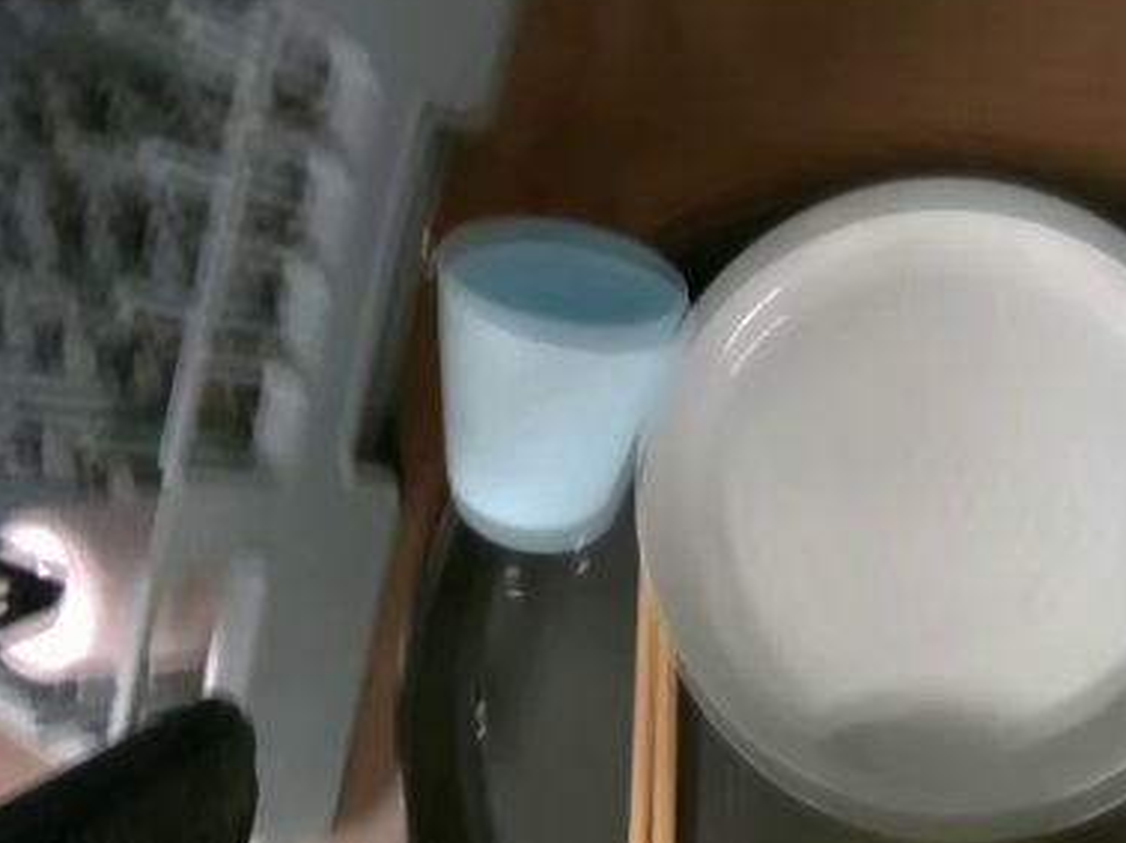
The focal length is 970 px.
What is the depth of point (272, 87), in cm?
32.4
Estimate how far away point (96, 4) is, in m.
0.491
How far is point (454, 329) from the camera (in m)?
0.291
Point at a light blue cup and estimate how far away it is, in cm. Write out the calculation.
Location: (564, 299)
Opposite edges: (445, 385), (662, 385)
Size in pixels = 662 - 445 = 217 px
Real size ≈ 6.8 cm
Distance from the camera = focal length * real size / size in pixels = 970 * 6.8 / 217 = 30.4 cm
